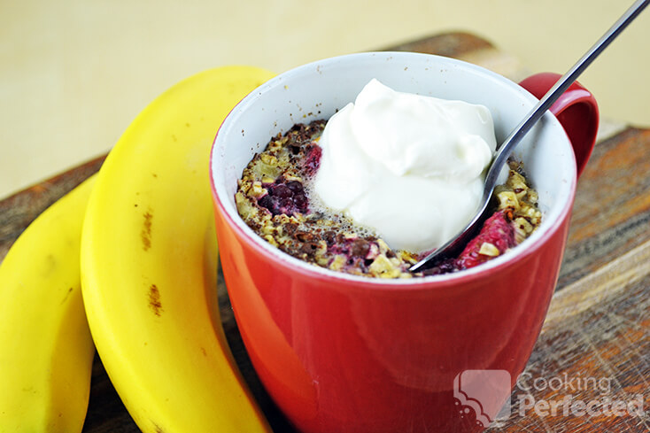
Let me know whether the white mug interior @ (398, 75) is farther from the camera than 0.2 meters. Yes.
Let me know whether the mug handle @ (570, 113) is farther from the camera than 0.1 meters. Yes.
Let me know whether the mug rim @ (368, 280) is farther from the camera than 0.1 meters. Yes.
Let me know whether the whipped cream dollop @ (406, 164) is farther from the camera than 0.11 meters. Yes.
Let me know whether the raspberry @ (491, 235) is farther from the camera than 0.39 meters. No.
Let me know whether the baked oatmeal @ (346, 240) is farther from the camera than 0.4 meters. No.
